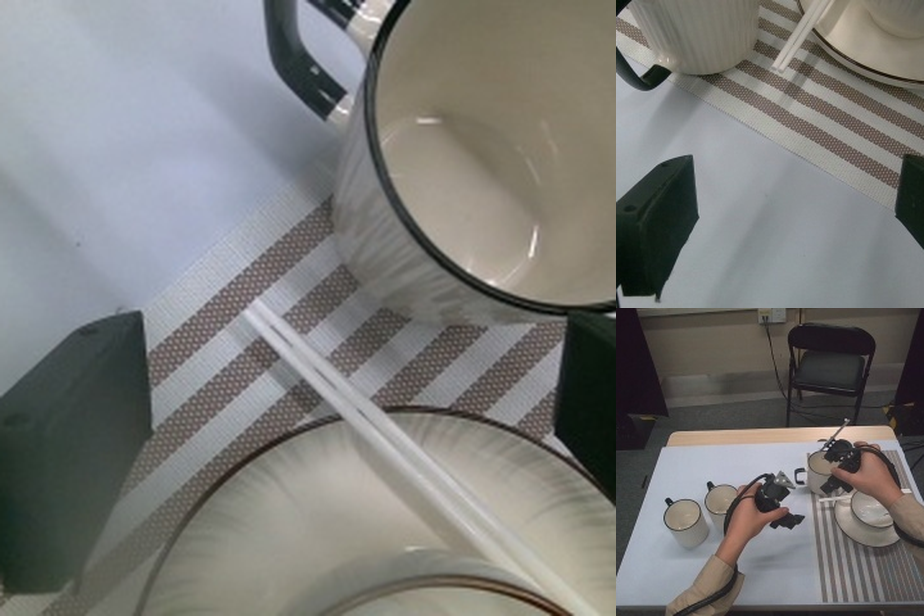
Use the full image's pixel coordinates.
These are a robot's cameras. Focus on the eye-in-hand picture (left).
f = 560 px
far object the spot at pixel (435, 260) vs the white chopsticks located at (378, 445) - the white chopsticks located at (378, 445)
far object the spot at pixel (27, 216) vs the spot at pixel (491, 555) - the spot at pixel (27, 216)
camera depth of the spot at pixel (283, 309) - 213mm
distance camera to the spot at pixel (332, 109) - 195mm
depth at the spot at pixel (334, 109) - 195mm
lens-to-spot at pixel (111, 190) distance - 214mm
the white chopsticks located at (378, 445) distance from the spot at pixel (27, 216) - 156mm
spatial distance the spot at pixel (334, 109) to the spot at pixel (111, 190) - 91mm
